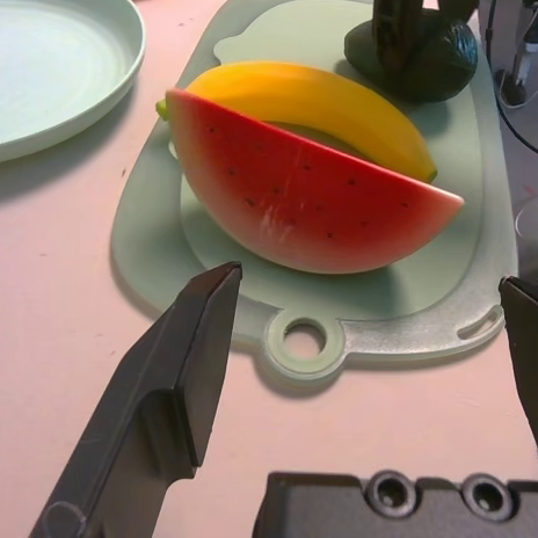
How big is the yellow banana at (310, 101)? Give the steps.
Actual span ~ 12.4 cm
Edges: (218, 67), (426, 145)
Span in pixels = sqrt((426 - 218)**2 + (145 - 67)**2) = 222 px
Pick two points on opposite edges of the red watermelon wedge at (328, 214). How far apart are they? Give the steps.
Actual span ~ 10.5 cm
Edges: (178, 157), (418, 249)
Span in pixels = sqrt((418 - 178)**2 + (249 - 157)**2) = 257 px
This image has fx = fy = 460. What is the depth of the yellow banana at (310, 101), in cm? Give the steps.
Depth = focal length * actual span / span in pixels = 460 * 12.4 / 222 = 25.7 cm
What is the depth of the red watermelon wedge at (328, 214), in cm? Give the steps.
Depth = focal length * actual span / span in pixels = 460 * 10.5 / 257 = 18.8 cm
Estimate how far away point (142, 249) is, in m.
0.207
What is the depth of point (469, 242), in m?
0.232
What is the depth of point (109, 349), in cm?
18.3
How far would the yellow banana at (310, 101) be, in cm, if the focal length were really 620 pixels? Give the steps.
Depth = focal length * actual span / span in pixels = 620 * 12.4 / 222 = 34.6 cm
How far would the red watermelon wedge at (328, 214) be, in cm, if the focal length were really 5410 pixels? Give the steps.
Depth = focal length * actual span / span in pixels = 5410 * 10.5 / 257 = 221.0 cm
